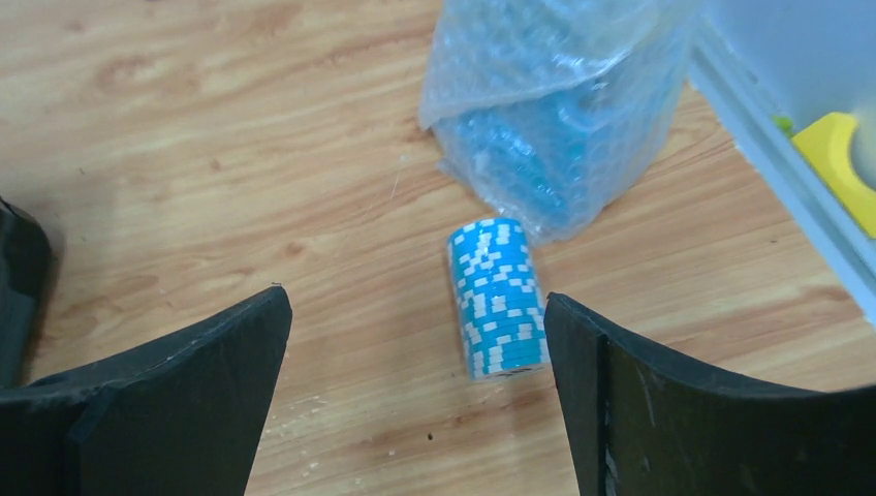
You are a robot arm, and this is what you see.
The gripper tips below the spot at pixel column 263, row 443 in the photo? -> No.
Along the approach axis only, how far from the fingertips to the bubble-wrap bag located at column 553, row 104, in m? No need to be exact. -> 0.08 m in the pointing direction.
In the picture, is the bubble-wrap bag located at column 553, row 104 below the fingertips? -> No.
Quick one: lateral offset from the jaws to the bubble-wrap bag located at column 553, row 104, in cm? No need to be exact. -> Something like 5 cm right.
